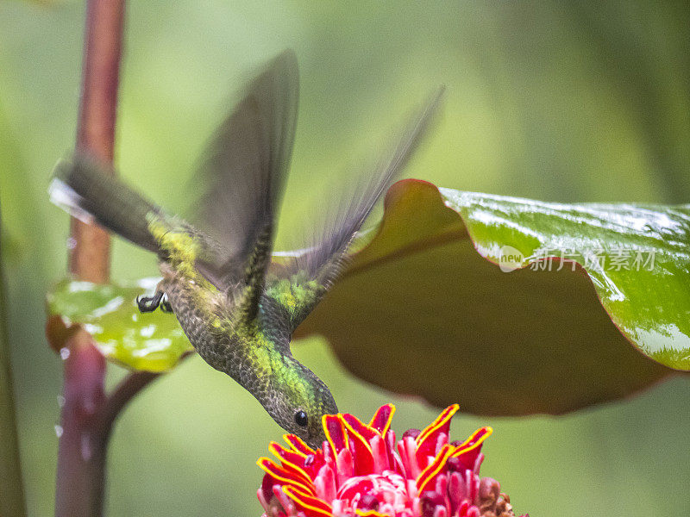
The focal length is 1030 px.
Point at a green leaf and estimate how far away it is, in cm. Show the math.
Pixel: (118, 323)
Edges: (49, 294), (187, 351)
Span in pixels = sqrt((187 - 49)^2 + (351 - 294)^2) = 149 px
True span ≈ 4.2 cm
Distance = focal length * true span / span in pixels = 1030 * 4.2 / 149 = 29.0 cm
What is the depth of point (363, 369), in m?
0.32
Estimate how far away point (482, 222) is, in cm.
22.8
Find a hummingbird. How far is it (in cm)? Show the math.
Pixel: (241, 246)
Edges: (241, 90), (279, 425)
Span in pixels = sqrt((279 - 241)^2 + (425 - 90)^2) = 337 px
True span ≈ 7.1 cm
Distance = focal length * true span / span in pixels = 1030 * 7.1 / 337 = 21.7 cm
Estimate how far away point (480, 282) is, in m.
0.27
